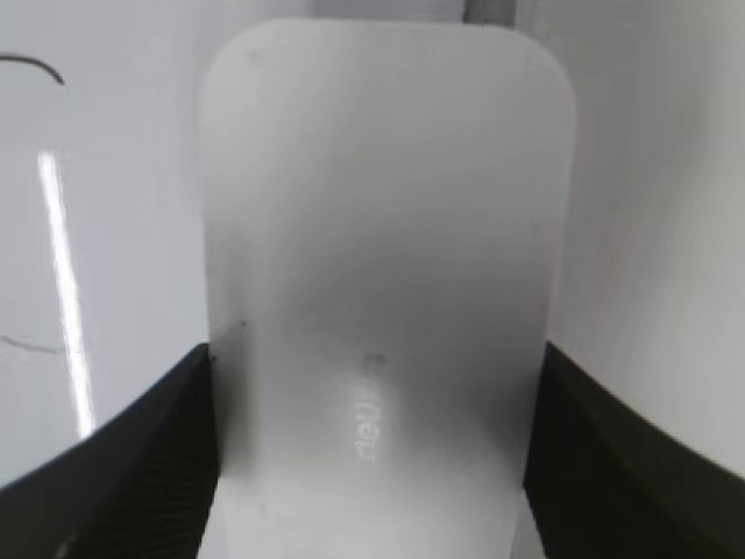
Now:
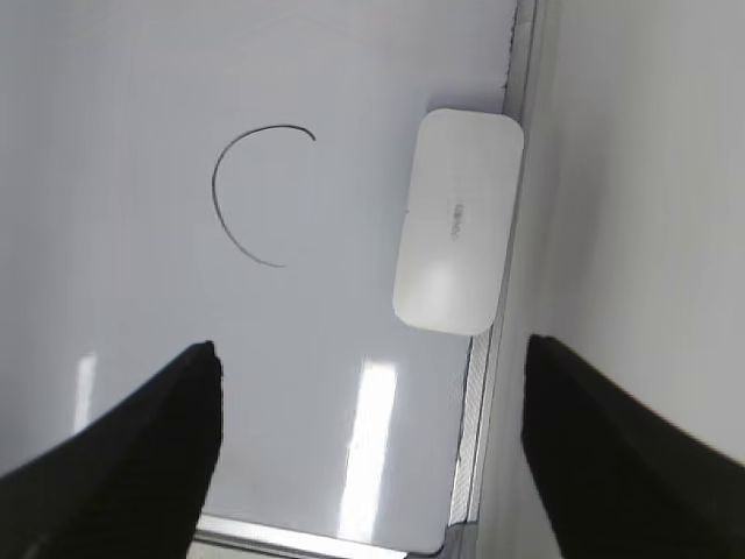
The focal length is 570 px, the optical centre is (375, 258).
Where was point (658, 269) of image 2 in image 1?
out of view
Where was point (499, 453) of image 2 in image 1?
out of view
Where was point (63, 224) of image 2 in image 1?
out of view
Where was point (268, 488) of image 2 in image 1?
out of view
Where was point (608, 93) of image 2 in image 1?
out of view
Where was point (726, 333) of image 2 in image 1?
out of view
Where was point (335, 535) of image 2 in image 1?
out of view
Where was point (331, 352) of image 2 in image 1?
hidden
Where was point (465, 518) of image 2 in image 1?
out of view
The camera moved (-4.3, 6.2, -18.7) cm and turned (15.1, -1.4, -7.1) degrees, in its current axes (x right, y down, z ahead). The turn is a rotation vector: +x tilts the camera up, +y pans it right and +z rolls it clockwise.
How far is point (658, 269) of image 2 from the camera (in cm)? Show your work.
In image 1: out of view, so can't triangulate
Depth ≈ 33.1 cm
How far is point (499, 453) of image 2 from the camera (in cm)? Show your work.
In image 1: out of view, so can't triangulate
Depth ≈ 36.2 cm
